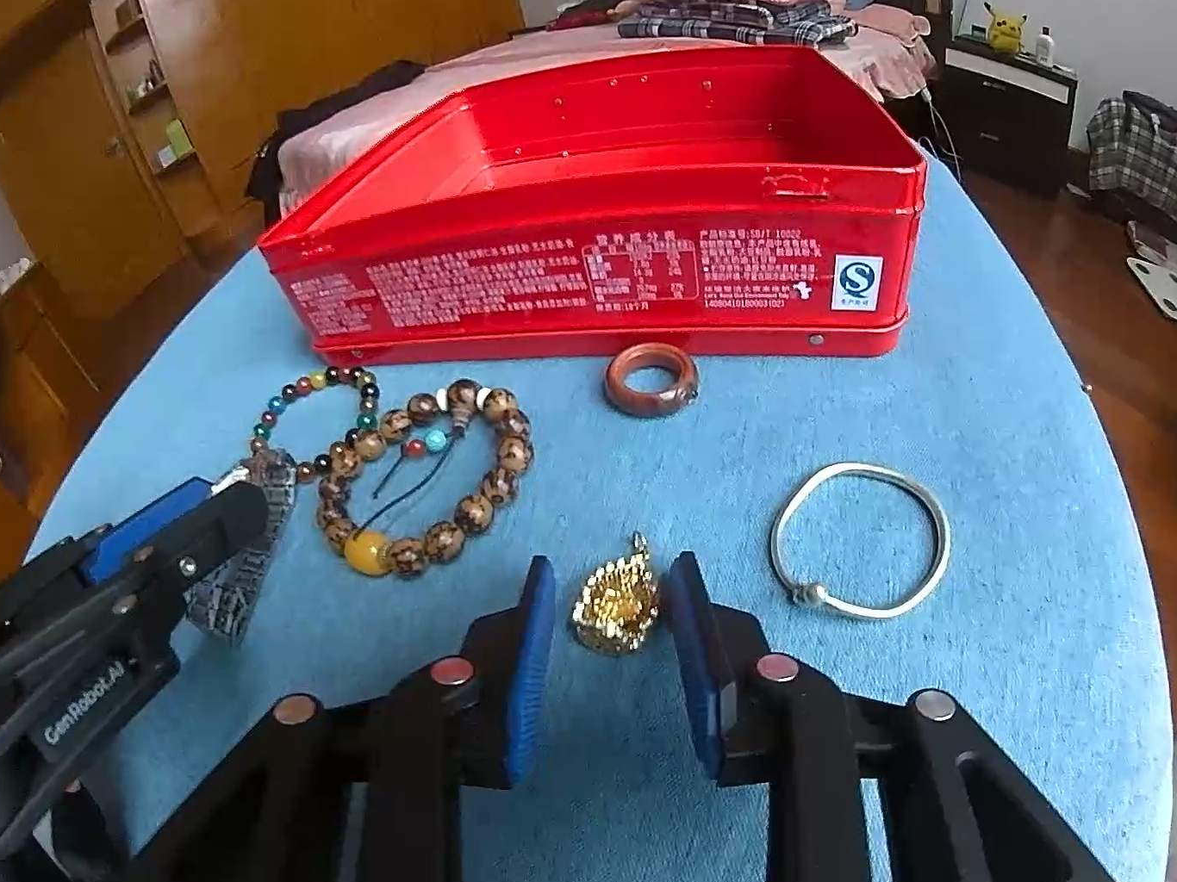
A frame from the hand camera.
Input: If the image were flipped so that left becomes right, which side of the gold pendant would the yellow bead located at <368, 553> be on, left or right?
a. right
b. left
Output: a. right
Input: Which side of the yellow bead located at <368, 553>, left or right from the camera's view, is farther from the gold pendant for a hand to reach in?
a. left
b. right
Output: a. left
